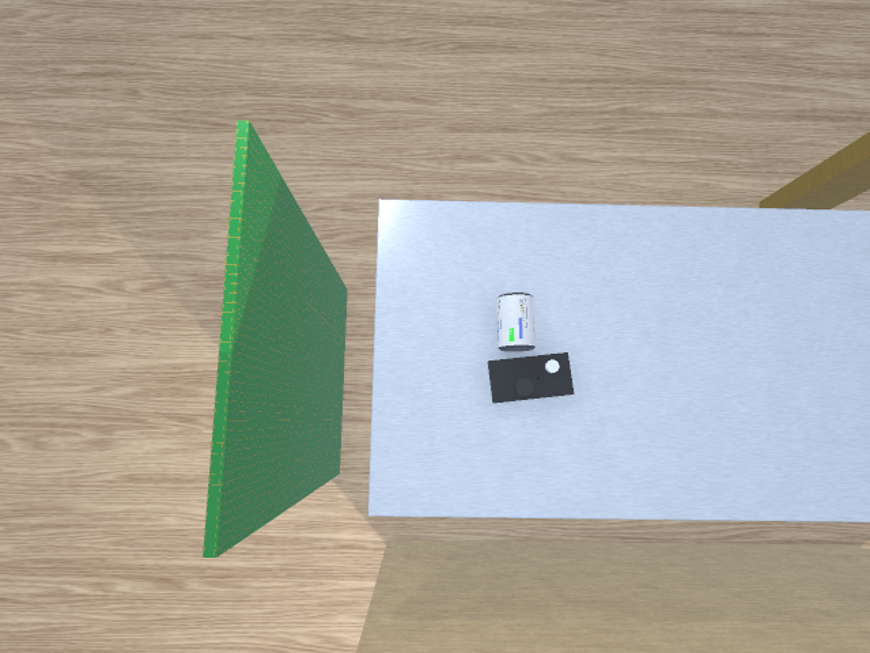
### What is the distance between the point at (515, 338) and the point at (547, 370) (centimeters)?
around 10cm

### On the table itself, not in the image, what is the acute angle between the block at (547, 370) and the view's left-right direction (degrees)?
around 6 degrees

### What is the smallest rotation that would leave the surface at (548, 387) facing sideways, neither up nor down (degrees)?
around 90 degrees

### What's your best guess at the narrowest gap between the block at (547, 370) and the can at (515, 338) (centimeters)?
around 1cm

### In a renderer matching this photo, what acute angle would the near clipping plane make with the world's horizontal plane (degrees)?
around 9 degrees

